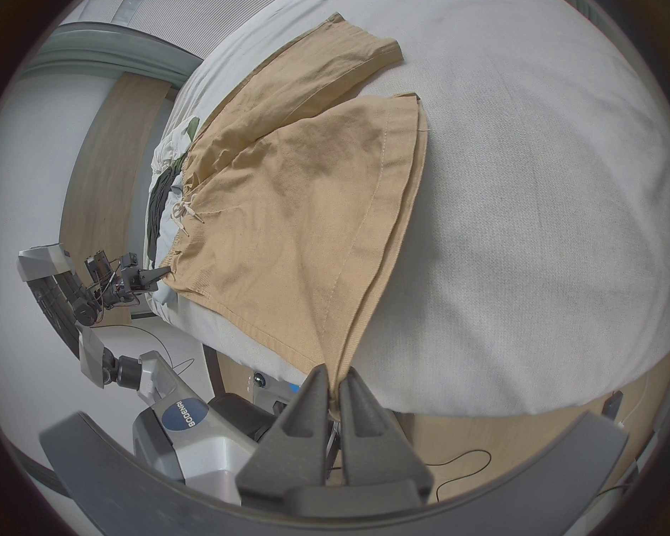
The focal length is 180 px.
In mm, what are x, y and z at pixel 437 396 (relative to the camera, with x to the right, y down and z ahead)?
(91, 114, 130)

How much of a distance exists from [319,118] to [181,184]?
17.91 inches

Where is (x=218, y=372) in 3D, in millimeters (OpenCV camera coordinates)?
(-849, 758, 1085)

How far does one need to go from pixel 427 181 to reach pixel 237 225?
23.0 cm

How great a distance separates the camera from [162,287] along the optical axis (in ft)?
1.241

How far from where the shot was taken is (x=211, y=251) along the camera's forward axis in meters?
0.256

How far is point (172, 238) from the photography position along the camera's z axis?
15.45 inches

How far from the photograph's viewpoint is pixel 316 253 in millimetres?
156

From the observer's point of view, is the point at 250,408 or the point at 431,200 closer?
the point at 431,200

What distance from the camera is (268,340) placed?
0.618 feet

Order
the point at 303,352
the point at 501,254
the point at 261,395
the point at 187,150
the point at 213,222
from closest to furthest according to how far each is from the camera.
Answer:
the point at 501,254
the point at 303,352
the point at 213,222
the point at 187,150
the point at 261,395

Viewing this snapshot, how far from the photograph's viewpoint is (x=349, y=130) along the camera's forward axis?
0.462 feet

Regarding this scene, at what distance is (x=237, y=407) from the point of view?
29.0 cm

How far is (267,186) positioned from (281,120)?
0.081m

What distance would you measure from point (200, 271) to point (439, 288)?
0.324 metres

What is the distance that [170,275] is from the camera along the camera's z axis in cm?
29.6

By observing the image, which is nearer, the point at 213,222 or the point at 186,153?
the point at 213,222

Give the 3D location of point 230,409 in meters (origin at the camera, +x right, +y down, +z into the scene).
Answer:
(-0.209, 0.283, 0.279)

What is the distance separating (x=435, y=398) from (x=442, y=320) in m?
0.078

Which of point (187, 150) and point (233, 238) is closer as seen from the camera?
point (233, 238)

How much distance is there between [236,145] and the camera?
21.4 centimetres

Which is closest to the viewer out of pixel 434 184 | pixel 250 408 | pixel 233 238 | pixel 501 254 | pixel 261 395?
pixel 501 254
